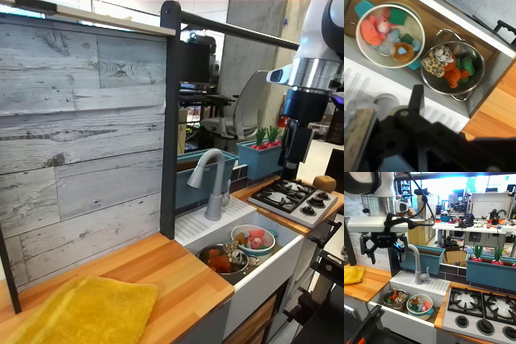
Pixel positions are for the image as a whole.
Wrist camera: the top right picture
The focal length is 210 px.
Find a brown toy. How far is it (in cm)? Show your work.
Position in the image: (403, 55)
Opposite edges: (403, 63), (404, 42)
Apparent span = √((404 − 403)² + (63 − 42)²) = 21 px
Physical span ≈ 3.9 cm
Distance from the camera = focal length × physical span ÷ apparent span = 210 × 3.9 ÷ 21 = 39.0 cm
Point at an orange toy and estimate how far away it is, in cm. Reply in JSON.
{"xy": [453, 76], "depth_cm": 43.8}
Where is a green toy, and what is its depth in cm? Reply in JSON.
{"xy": [468, 64], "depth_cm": 45.7}
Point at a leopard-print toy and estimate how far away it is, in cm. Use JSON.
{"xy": [430, 64], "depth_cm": 40.8}
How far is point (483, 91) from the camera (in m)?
0.440
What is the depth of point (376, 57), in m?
0.411
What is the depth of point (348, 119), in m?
0.319
